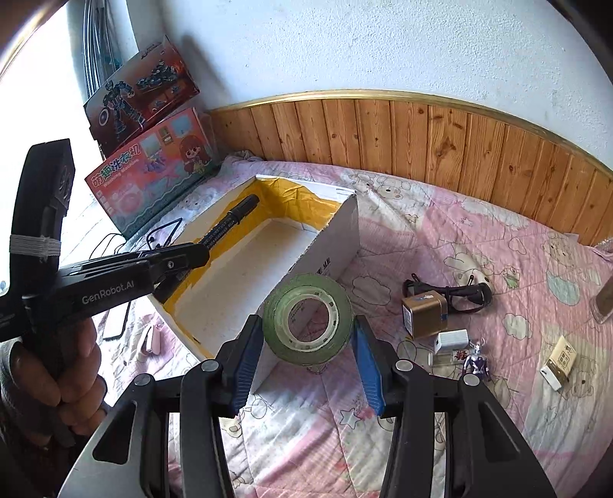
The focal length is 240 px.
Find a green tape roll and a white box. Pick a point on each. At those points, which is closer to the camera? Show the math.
Green tape roll: pixel (313, 286), depth ≈ 12.1 cm
White box: pixel (301, 227), depth ≈ 48.6 cm
Compare the depths: 12.1 < 48.6
Closer: green tape roll
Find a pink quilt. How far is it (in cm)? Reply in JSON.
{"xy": [307, 436], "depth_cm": 23.2}
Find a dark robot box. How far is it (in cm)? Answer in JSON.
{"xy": [163, 89], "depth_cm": 55.1}
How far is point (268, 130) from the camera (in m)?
0.68
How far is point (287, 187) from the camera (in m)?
0.42
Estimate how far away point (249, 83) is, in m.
0.57
